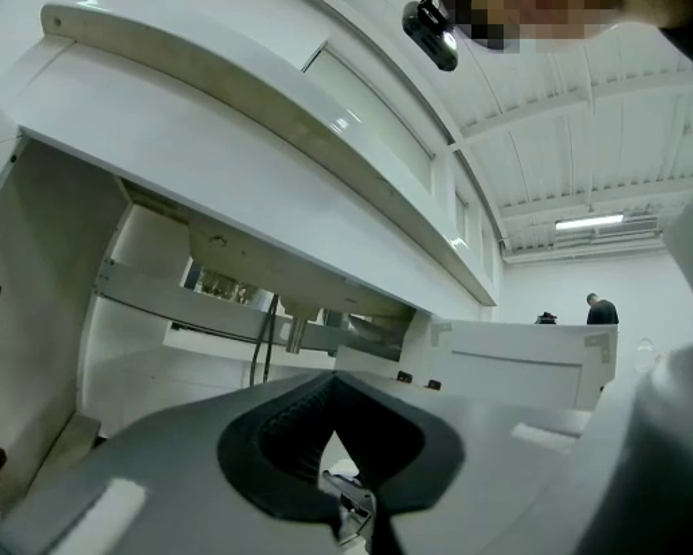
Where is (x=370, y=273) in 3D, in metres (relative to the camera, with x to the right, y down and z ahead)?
(0.026, -0.004, 0.220)

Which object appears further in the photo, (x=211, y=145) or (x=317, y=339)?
(x=317, y=339)

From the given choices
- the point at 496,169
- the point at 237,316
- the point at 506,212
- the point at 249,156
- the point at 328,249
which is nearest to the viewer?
the point at 249,156

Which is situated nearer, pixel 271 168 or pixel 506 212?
pixel 271 168

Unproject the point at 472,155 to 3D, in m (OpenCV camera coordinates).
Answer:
(1.480, -1.406, 1.944)

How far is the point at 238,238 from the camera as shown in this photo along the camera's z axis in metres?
0.188

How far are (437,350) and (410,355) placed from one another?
5.7 centimetres

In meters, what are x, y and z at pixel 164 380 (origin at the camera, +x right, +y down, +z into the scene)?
(-0.475, 0.280, 0.384)

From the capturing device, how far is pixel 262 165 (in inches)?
5.54

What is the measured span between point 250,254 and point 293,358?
0.550 m

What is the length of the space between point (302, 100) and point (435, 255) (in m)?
0.289

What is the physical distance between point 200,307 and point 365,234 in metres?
0.457

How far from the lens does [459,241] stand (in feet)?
1.060

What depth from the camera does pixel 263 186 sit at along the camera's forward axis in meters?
0.142

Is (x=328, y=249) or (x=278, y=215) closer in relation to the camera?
(x=278, y=215)

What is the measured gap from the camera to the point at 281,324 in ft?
1.897

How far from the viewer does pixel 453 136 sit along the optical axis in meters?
1.787

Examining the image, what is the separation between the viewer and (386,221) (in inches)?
9.64

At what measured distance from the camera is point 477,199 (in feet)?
8.242

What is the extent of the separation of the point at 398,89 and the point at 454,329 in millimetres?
2063

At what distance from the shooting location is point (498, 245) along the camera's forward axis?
346.5cm

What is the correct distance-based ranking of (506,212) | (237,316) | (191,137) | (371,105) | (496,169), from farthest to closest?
(506,212), (496,169), (371,105), (237,316), (191,137)

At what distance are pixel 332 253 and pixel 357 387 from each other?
0.406 feet
